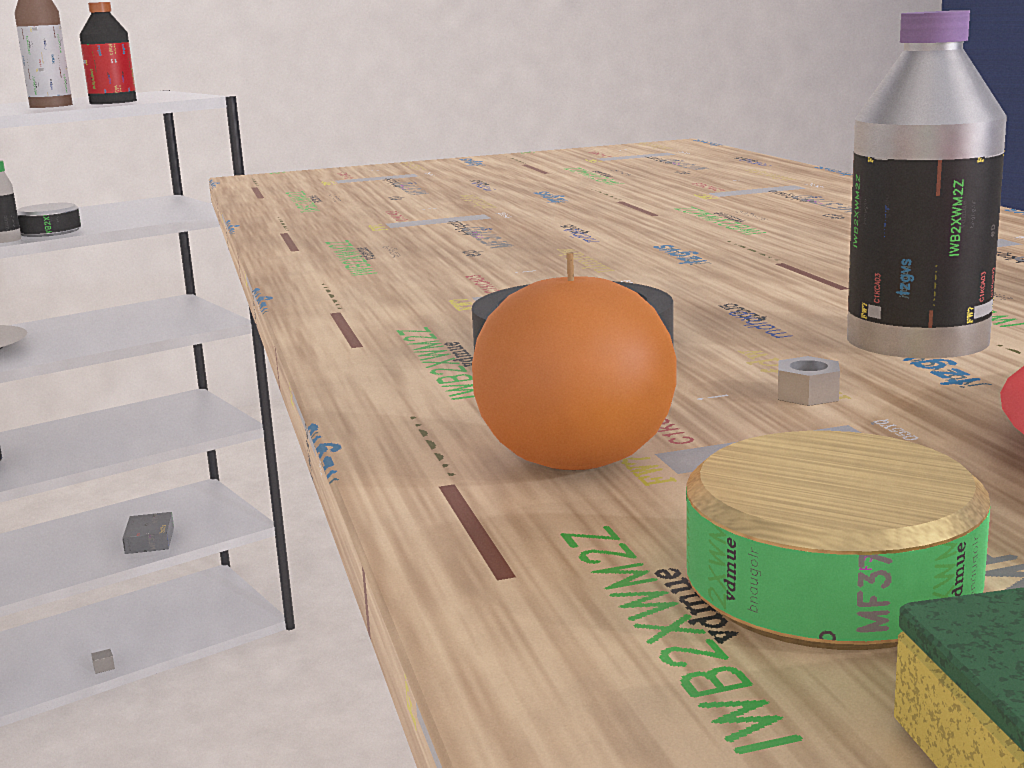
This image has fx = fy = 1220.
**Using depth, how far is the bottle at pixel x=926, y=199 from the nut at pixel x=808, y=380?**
approximately 111 mm

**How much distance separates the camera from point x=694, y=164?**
approximately 1262 mm

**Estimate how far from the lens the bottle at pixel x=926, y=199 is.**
approximately 557 mm

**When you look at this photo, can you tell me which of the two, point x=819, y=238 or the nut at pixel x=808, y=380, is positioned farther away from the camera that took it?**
point x=819, y=238

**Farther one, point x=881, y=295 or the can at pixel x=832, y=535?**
point x=881, y=295

